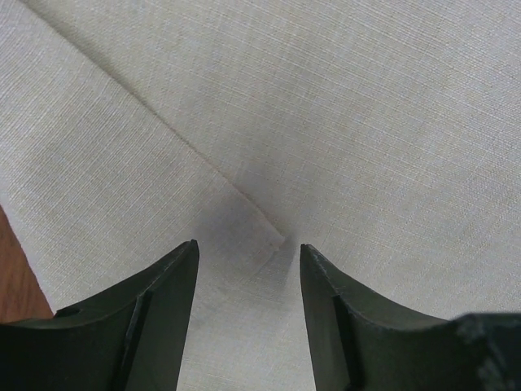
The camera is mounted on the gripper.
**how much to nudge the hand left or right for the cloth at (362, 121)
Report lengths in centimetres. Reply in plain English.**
That's 5.3 cm right.

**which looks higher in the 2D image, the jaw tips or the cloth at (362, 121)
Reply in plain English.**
In the 2D image, the cloth at (362, 121) appears higher than the jaw tips.

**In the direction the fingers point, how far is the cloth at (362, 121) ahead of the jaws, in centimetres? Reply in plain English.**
About 4.1 cm, forward only.

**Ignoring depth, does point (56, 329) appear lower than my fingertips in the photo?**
Yes.

